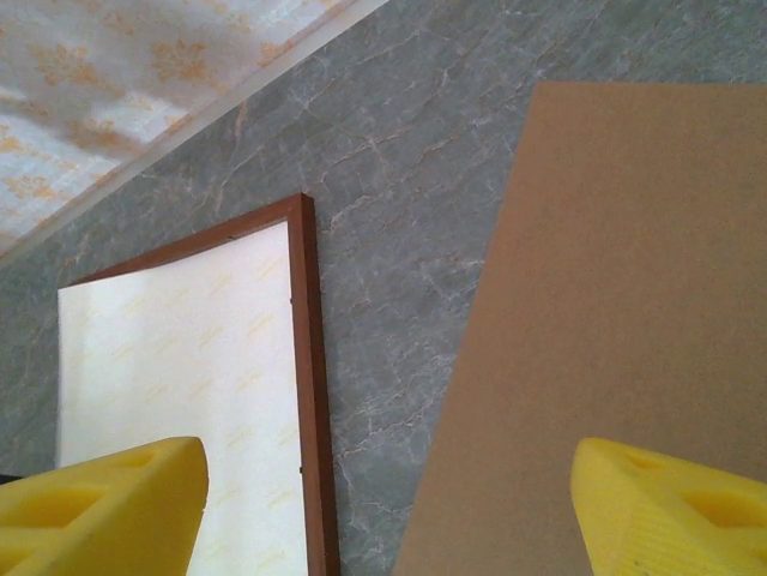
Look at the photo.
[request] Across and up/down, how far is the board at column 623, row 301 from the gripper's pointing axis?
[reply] You'd move 12.1cm to the right and 4.1cm down.
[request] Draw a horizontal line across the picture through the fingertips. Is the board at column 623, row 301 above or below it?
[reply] The board at column 623, row 301 appears above the fingertips in the picture.
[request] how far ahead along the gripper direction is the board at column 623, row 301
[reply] 14.3cm along the approach axis.
